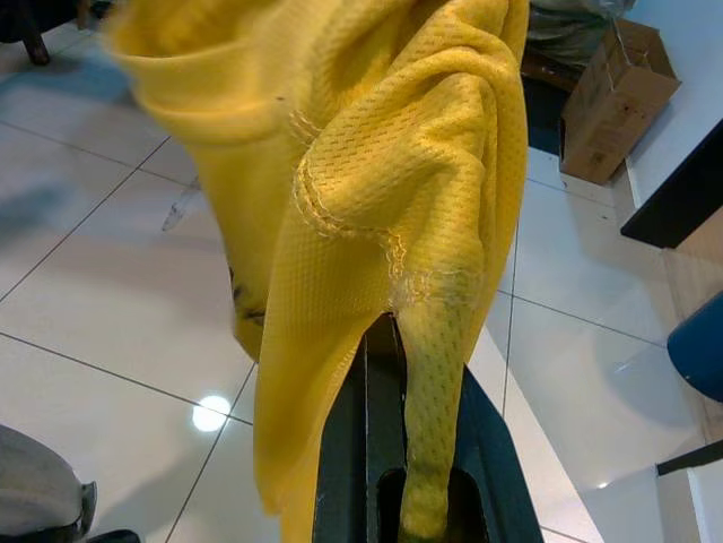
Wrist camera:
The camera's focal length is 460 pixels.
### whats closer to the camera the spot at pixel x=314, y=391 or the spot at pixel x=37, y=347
the spot at pixel x=314, y=391

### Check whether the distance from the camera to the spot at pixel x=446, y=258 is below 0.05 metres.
no

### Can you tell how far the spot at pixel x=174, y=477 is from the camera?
0.834 metres

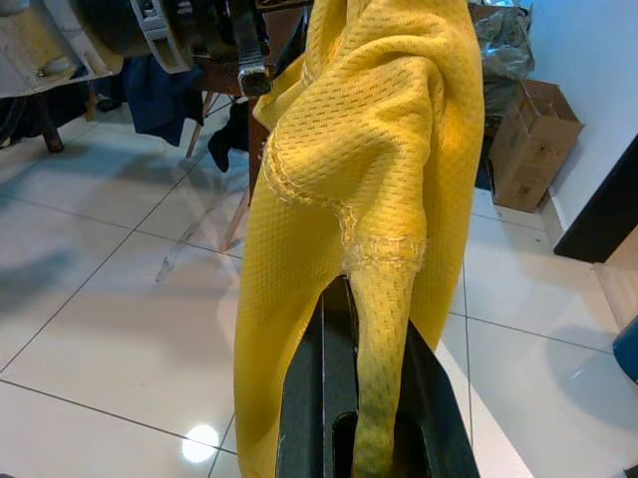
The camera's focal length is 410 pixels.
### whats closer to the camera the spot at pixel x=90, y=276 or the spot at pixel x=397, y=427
the spot at pixel x=397, y=427

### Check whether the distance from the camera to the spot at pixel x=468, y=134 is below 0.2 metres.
yes

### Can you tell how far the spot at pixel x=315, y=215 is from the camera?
0.097 metres

